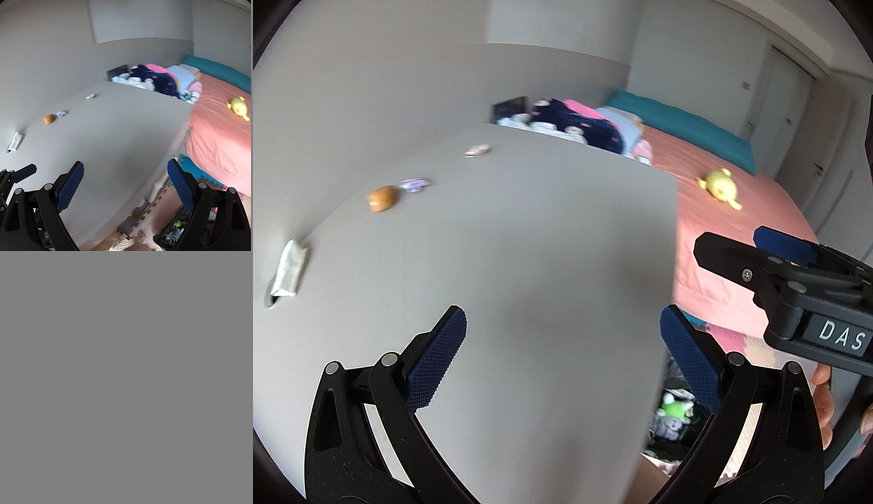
Q: Does the gap between the lens and the pale wrapper @ <477, 150> exceed 20 centimetres?
A: yes
Q: Say how far the small purple wrapper @ <414, 185> is from the pale wrapper @ <477, 150>. [centimetres]
A: 13.7
Q: how far the spot at pixel <737, 231> from the spot at pixel <718, 209>
[centimetres]
A: 14.8
Q: the depth at the small purple wrapper @ <414, 185>? [centimetres]
A: 28.8
Q: distance the spot at pixel <503, 291> and the spot at pixel <609, 45>
[centimetres]
A: 168.3
Q: Need the closer of the spot at pixel <394, 344> and the spot at pixel <737, 231> to the camera.
A: spot at pixel <394, 344>
Q: Does the spot at pixel <577, 260> appear closer to the camera than the spot at pixel <558, 342> in this picture?
A: no
